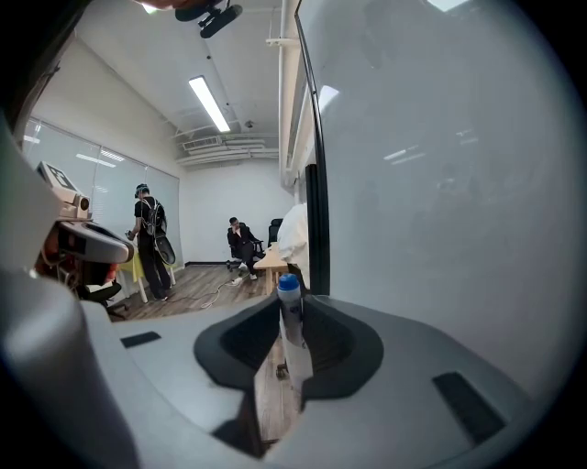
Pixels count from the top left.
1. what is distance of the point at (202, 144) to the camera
2.31 m
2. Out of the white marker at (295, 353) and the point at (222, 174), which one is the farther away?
the point at (222, 174)
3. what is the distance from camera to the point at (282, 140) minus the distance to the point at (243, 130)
-1.15 m
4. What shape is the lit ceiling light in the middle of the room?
It is a long, thin rectangle.
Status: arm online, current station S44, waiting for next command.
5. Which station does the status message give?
Station S44
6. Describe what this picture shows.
A gripper holds a marker with a blue cap beside a large pale panel, while one person stands and another sits in the room behind.
